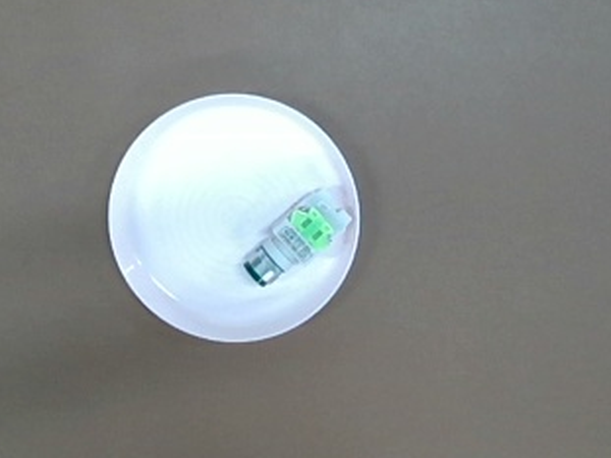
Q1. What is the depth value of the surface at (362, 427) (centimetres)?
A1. 60.1 centimetres

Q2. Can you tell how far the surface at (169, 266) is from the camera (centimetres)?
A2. 57.1 centimetres

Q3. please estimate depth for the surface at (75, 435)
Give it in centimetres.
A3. 59.6 centimetres

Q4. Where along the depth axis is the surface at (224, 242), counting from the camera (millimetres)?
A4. 569 millimetres

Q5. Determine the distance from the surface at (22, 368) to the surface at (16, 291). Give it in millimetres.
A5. 61 millimetres

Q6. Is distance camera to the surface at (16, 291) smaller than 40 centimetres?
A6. no

